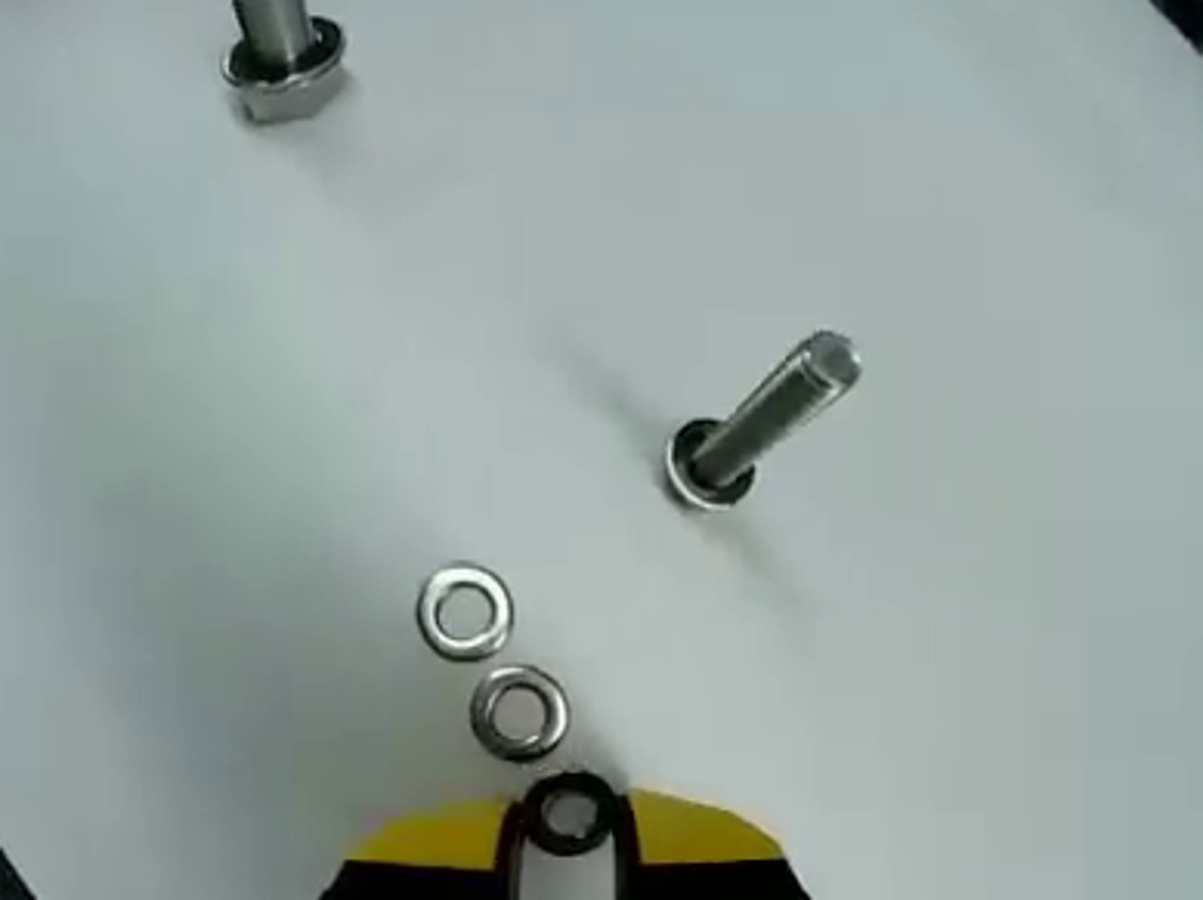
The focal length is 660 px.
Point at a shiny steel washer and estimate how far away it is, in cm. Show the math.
Pixel: (459, 576)
Opposite edges: (465, 564), (465, 660)
Size in the image = 660 - 564 = 96 px
Real size: about 1.9 cm
Distance = focal length * real size / size in the image = 660 * 1.9 / 96 = 13.1 cm
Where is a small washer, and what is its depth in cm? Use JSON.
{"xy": [573, 784], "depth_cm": 11.9}
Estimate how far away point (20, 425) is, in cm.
13.0
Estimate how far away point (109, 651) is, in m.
0.120
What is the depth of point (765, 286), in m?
0.152
